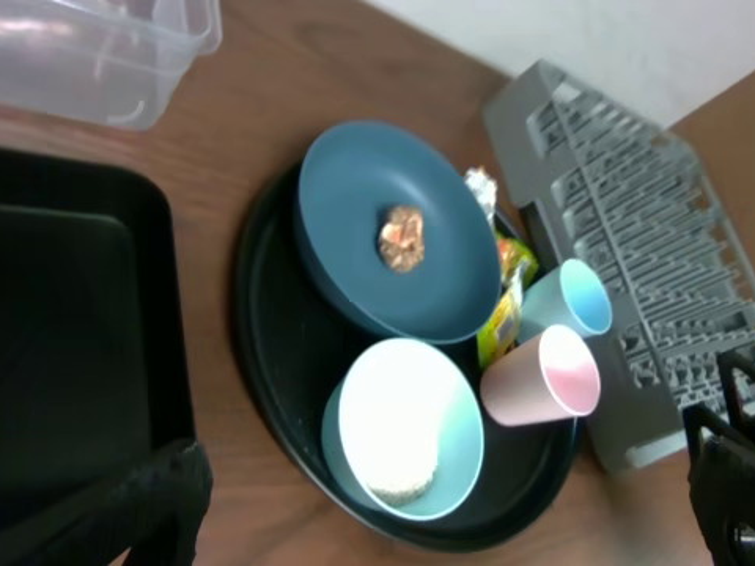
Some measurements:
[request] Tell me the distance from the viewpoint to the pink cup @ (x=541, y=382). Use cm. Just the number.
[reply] 38.8
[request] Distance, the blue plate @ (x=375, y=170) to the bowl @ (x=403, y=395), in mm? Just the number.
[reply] 203
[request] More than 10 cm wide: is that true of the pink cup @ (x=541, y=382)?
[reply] No.
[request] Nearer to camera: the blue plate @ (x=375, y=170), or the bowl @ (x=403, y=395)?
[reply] bowl
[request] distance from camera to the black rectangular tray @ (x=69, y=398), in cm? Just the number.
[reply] 26.1
